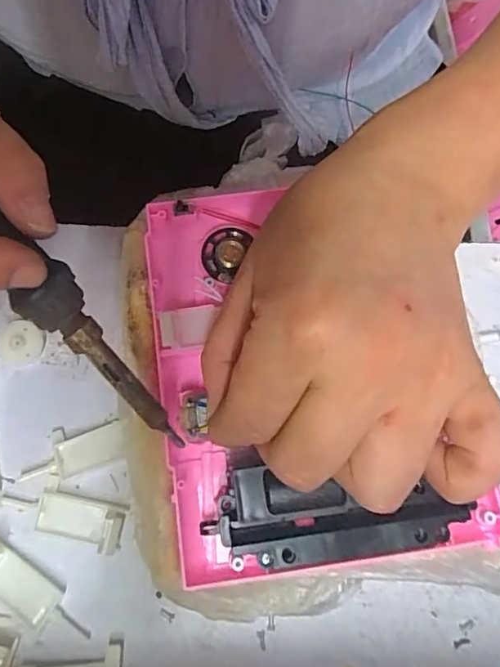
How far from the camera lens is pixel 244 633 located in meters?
0.25

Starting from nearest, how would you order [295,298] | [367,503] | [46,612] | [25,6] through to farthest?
[295,298] < [367,503] < [25,6] < [46,612]

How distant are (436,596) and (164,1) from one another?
0.29 meters

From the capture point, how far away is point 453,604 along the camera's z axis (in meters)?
0.26

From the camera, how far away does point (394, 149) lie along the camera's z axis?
0.18m

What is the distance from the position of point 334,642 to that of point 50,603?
124mm

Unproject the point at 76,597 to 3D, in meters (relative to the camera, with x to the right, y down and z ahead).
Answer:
(-0.078, 0.113, 0.246)

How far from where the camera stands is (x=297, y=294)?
15.3 cm

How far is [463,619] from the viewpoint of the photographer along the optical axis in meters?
0.26

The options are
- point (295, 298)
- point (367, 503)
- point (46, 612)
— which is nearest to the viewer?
point (295, 298)

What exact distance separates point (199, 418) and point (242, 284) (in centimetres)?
6.2

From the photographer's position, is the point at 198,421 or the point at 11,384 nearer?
the point at 198,421

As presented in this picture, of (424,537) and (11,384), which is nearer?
(424,537)

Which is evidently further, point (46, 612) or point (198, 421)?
point (46, 612)

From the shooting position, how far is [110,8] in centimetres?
18.2

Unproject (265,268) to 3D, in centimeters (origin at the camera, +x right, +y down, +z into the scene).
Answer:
(0.5, -2.3, 17.1)

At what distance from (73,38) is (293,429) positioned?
206 millimetres

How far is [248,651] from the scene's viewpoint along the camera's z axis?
0.813 feet

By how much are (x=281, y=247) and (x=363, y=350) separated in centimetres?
4.3

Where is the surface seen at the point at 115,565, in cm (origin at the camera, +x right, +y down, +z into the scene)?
(-6.3, 10.1, 25.1)

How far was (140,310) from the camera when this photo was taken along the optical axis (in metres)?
0.23

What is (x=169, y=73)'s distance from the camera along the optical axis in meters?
0.24

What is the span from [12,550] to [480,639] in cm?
20.9
